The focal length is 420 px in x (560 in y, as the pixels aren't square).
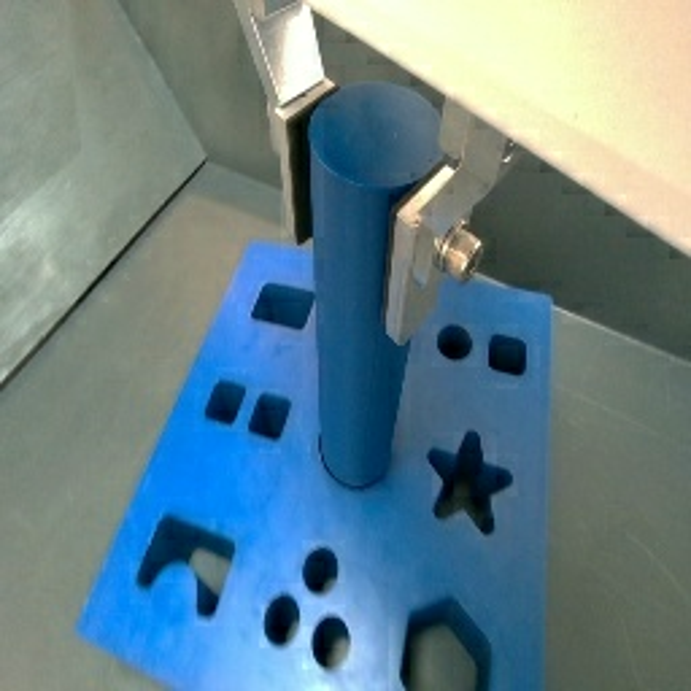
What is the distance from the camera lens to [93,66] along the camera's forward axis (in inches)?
17.32

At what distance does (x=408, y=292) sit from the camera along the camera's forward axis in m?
0.12

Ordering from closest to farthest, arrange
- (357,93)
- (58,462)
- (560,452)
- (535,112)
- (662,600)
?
(535,112) < (357,93) < (662,600) < (560,452) < (58,462)

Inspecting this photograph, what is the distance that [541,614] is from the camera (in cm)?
20.0

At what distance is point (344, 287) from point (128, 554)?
18.7cm

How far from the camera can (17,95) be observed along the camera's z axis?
0.40 m

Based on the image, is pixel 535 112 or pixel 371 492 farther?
pixel 371 492

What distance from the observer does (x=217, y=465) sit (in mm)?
255

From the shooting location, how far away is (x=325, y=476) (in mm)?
244

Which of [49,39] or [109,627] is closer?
[109,627]

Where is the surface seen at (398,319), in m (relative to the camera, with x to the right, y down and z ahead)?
(0.019, -0.006, 0.130)

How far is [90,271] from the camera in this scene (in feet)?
1.36

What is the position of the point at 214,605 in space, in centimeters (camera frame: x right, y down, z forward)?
(-7.2, 11.5, 24.5)

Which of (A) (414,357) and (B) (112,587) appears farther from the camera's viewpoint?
(A) (414,357)

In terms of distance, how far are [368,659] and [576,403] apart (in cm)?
20.4

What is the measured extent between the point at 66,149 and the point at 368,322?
414mm

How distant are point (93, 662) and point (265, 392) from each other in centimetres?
16.4

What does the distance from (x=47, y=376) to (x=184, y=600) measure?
0.25 metres

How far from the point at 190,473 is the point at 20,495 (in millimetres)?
169

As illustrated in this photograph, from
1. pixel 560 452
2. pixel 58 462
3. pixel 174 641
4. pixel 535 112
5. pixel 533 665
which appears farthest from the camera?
pixel 58 462

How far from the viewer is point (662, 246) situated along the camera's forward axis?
0.928ft

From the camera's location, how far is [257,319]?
1.044ft

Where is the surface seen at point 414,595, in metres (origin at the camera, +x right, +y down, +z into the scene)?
(0.038, 0.094, 0.210)
